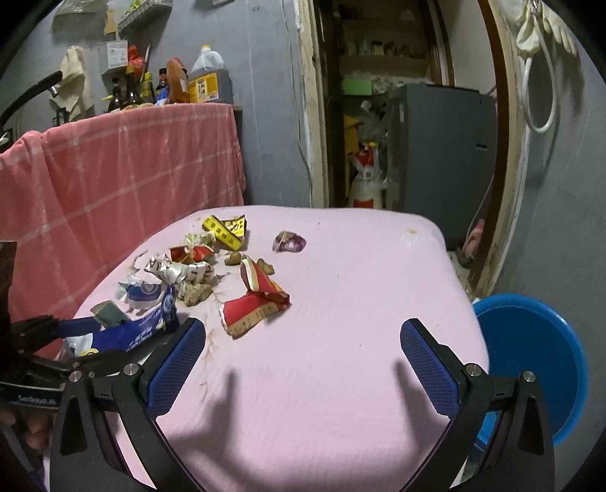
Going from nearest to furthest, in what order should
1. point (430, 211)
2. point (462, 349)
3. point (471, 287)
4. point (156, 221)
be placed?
point (462, 349) → point (156, 221) → point (471, 287) → point (430, 211)

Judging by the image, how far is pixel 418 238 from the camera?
0.266 meters

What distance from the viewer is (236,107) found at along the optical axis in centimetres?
61.7

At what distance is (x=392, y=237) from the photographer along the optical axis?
277 millimetres

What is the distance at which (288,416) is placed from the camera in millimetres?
111

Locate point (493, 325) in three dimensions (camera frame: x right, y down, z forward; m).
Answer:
(0.322, 0.123, 0.273)

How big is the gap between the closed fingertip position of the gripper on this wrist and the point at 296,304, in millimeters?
56

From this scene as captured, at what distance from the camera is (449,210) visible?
3.200ft

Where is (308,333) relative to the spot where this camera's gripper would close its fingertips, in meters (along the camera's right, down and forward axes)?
(0.005, 0.021, 0.030)

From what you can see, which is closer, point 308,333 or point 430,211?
point 308,333

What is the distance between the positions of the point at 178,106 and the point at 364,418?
582 millimetres

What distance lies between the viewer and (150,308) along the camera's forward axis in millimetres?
187

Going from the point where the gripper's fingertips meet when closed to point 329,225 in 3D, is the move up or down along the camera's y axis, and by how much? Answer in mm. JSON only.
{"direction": "up", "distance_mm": 74}

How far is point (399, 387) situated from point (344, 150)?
157.6 centimetres

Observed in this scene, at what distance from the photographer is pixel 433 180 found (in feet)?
3.042

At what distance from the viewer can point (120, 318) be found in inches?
6.41

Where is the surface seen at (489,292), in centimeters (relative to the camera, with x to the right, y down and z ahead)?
(80.3, 17.2, 73.4)

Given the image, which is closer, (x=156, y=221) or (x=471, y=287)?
(x=156, y=221)

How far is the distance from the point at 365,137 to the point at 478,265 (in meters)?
1.156

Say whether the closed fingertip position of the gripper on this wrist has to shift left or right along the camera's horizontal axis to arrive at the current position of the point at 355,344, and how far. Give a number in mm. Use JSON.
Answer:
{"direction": "right", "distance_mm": 36}

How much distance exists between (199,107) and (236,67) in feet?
0.910

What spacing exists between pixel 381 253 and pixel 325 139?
56.5cm

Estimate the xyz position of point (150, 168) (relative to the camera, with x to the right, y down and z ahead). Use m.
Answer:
(-0.284, -0.158, 0.353)

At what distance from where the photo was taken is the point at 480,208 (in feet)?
2.933

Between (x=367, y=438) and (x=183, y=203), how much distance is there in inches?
20.50

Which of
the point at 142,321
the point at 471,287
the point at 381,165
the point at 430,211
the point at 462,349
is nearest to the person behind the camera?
the point at 462,349

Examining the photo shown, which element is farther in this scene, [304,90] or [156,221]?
[304,90]
